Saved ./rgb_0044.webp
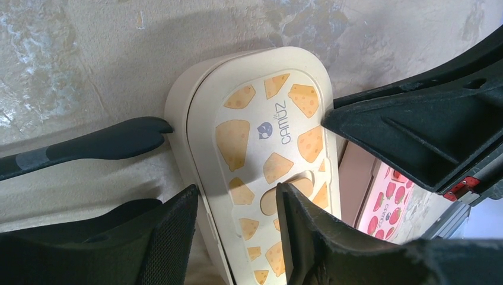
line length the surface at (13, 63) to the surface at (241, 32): 5.1 inches
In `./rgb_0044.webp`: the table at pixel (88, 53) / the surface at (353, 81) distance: 9.5 inches
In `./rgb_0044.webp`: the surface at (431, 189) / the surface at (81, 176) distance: 8.3 inches
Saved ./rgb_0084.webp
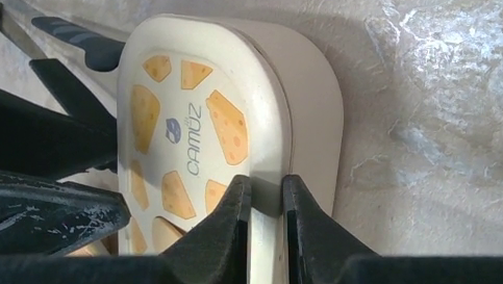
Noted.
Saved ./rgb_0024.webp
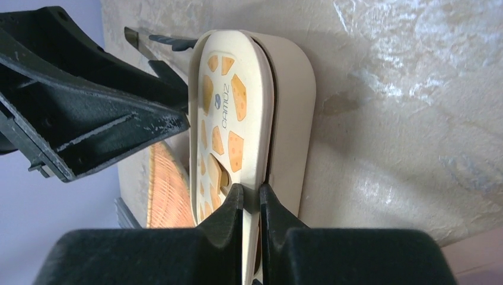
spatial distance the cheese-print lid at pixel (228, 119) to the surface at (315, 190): 3.4 inches
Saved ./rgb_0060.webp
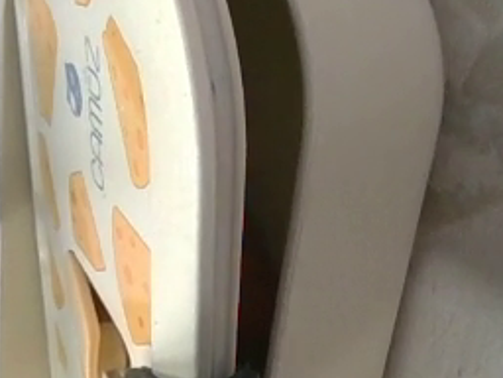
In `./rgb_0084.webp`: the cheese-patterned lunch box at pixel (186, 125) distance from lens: 6.7 inches
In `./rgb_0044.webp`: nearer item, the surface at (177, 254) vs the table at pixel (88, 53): The surface at (177, 254)
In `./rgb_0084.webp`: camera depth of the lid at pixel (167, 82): 6.8 inches
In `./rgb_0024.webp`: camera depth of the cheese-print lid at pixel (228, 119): 6.1 inches
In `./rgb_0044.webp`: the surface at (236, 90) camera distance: 5.3 inches
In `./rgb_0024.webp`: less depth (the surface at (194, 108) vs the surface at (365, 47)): The surface at (365, 47)
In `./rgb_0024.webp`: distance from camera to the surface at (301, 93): 5.7 inches
